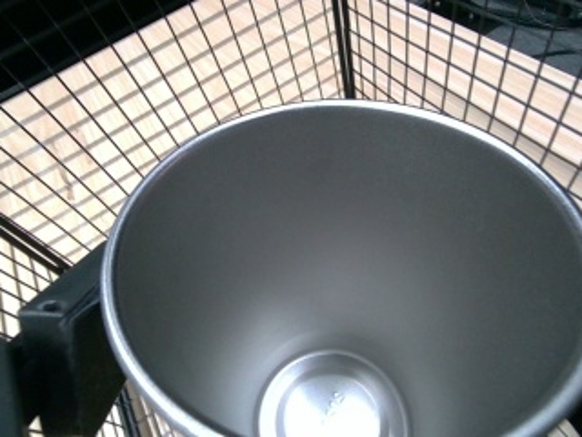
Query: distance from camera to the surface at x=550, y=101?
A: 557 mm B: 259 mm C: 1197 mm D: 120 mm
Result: B
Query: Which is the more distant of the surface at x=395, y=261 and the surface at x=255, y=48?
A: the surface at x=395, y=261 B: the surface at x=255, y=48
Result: B
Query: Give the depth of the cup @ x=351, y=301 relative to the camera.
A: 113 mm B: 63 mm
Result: A
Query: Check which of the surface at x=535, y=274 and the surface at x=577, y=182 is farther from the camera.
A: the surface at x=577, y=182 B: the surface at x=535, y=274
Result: A
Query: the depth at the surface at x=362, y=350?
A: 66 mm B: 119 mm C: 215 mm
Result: B
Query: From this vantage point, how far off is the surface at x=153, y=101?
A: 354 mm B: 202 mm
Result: A
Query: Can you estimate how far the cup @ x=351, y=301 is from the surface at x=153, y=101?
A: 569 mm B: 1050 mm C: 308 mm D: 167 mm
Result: C
